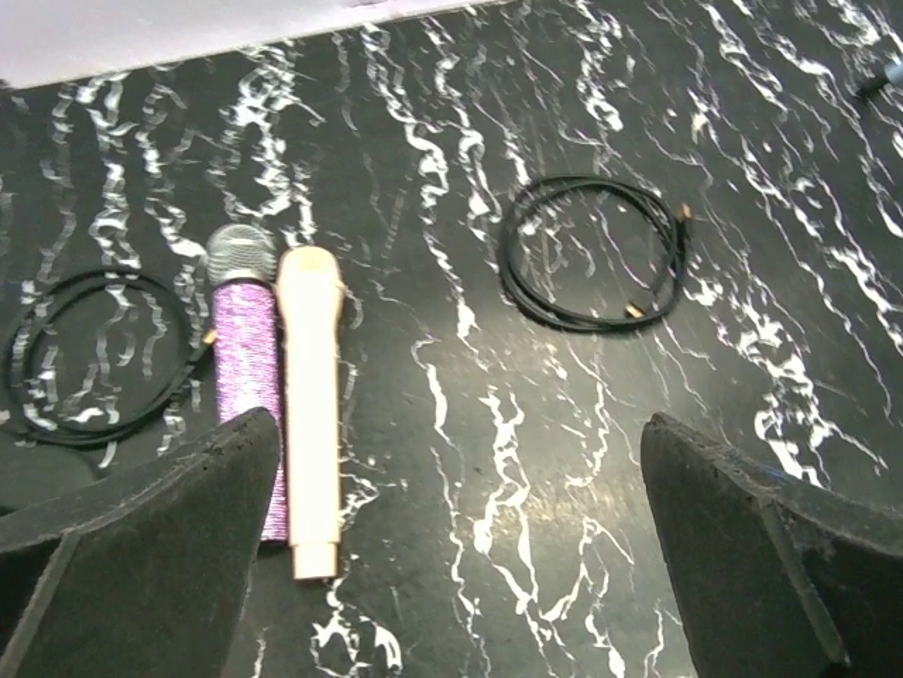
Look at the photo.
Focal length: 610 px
> Is the straight-line distance between the gripper's fingertips and the cream microphone @ (x=309, y=290) at most 7 inches?
no
> Which horizontal direction in the frame should the gripper slide to get away from the purple microphone @ (x=243, y=262)?
right
